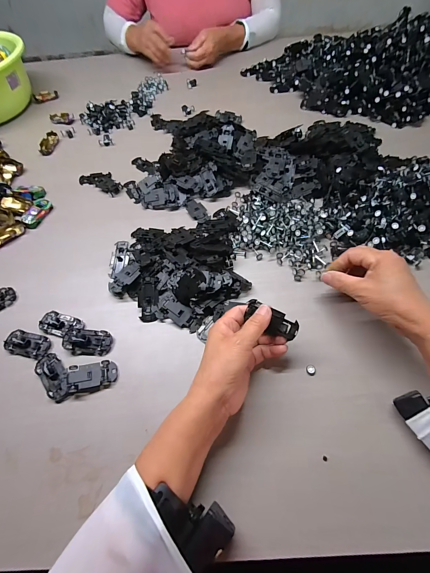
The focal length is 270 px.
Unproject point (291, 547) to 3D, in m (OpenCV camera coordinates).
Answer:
(0.073, 0.249, 0.262)

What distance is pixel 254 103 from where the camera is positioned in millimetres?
678

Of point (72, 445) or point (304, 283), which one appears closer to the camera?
point (72, 445)

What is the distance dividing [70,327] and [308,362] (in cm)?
32.8

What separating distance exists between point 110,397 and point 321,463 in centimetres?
25.7

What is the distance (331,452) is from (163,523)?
0.606 feet

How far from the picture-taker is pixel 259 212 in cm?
46.1

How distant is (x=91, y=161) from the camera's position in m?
0.60

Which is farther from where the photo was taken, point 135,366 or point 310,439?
point 135,366

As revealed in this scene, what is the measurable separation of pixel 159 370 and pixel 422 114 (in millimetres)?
753

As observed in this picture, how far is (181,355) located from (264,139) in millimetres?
475

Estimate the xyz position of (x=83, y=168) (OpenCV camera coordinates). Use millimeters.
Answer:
(-283, -254, 593)

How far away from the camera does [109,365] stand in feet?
1.19

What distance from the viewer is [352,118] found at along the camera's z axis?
613mm

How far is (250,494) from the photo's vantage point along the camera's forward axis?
28.5cm

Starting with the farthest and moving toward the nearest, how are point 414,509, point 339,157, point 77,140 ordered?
point 77,140
point 339,157
point 414,509

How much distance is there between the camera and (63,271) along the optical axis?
0.44 metres

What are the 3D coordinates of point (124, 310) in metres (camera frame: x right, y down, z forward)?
(-0.135, 0.035, 0.408)

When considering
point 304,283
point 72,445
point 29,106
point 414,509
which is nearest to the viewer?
point 414,509

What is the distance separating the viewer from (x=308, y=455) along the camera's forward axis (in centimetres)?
29.8

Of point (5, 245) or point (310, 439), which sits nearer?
point (310, 439)

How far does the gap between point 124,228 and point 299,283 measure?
0.31 metres

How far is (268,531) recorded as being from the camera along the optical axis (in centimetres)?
26.9
